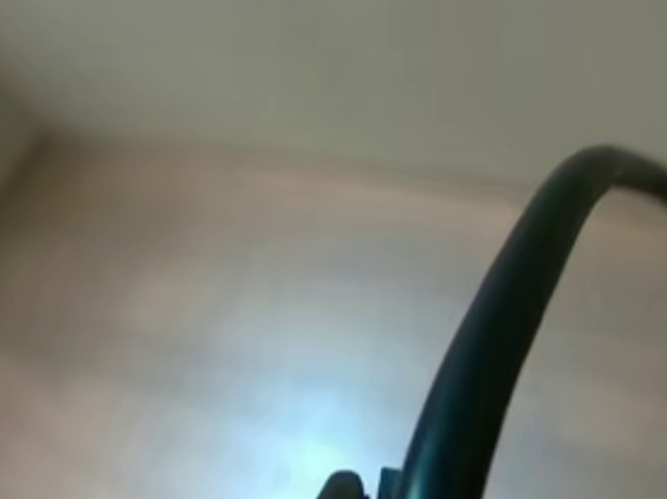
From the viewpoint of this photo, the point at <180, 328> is 72.3 centimetres away.
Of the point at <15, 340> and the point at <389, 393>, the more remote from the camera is the point at <15, 340>.
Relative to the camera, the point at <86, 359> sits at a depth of 75.3 centimetres.
